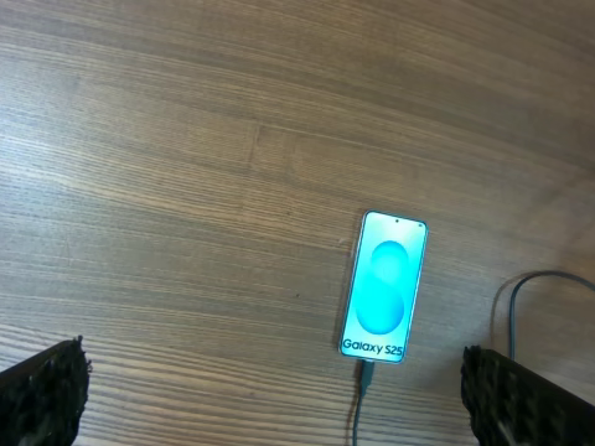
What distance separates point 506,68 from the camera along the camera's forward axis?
0.449 m

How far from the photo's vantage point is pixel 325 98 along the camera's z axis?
39.9 centimetres

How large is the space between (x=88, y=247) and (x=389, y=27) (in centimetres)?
36.4

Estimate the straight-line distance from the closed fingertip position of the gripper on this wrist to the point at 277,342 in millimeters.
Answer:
302

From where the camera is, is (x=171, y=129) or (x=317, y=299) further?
(x=317, y=299)

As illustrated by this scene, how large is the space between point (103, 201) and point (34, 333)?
128 mm

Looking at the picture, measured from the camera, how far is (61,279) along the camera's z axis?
34.1cm

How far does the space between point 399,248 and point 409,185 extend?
2.65 inches

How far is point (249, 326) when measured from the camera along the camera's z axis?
380 millimetres

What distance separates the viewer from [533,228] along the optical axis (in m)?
0.456

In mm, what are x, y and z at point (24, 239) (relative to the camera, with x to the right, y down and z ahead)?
(-235, 14, 334)

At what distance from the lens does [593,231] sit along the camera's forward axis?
476mm

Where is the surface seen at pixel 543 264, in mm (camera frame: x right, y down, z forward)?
(276, 47, 458)

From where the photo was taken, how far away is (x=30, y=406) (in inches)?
2.87

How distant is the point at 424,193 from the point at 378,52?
0.501 ft

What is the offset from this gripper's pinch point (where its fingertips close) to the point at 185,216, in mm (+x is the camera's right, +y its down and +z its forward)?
(-99, -40, 271)

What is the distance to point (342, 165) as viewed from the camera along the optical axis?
1.322 feet

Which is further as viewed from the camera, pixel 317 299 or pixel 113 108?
pixel 317 299

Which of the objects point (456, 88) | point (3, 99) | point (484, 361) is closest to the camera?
point (484, 361)

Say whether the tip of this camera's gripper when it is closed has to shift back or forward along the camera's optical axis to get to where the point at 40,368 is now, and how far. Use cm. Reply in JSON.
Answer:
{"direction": "back", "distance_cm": 2.0}

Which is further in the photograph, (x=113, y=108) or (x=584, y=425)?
(x=113, y=108)

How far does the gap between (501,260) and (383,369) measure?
0.579 ft

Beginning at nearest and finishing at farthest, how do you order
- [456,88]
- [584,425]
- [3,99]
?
[584,425] → [3,99] → [456,88]

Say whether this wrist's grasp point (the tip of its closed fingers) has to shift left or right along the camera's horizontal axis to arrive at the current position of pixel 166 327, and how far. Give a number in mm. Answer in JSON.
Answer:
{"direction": "left", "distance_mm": 115}

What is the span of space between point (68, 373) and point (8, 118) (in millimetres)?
339

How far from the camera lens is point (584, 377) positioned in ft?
1.545

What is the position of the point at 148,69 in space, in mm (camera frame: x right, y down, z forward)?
(-136, -139, 360)
